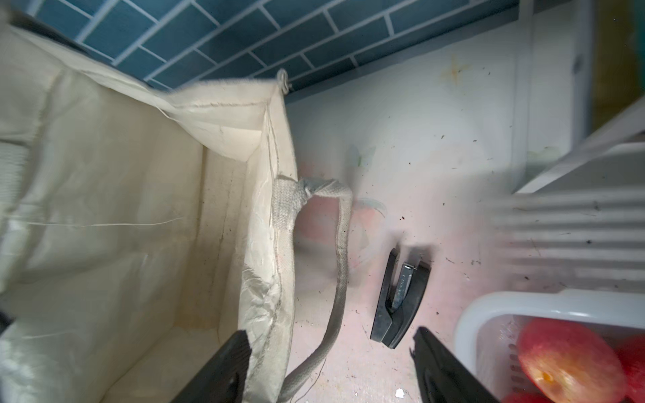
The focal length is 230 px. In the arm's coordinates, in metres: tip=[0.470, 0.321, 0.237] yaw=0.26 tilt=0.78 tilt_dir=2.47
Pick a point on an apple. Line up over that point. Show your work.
Apple: pixel (569, 363)
Where the gripper would land: (410, 278)
Gap right in the image ≈ 0.117 m
Gap up in the image ≈ -0.043 m
Image right, in the arm's axes = (cos(yaw), sin(yaw)) = (cos(0.26), sin(0.26)) = (0.966, 0.257)
Image up, in the arm's axes = (-sin(yaw), cos(yaw)) = (-0.257, 0.966)
Move = gap right × image right + gap up × image up = 0.117 × (0.966, 0.257) + (-0.043) × (-0.257, 0.966) = (0.124, -0.011) m
New position = tip + move = (0.470, 0.321) + (0.124, -0.011) = (0.594, 0.310) m
Length of the move = √(0.124² + (-0.011)²) = 0.124 m
Already lined up (within 0.02 m)? 0.124 ≥ 0.02, so no
